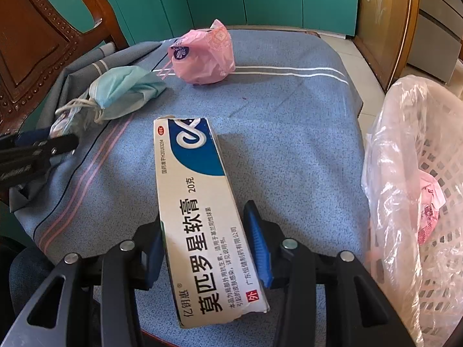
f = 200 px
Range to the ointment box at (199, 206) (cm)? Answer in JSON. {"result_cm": 10.4}
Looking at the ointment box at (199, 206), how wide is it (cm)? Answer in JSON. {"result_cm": 4.1}
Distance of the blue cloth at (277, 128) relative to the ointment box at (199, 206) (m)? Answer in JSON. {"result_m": 0.093}
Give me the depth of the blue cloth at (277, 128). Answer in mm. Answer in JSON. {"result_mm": 154}
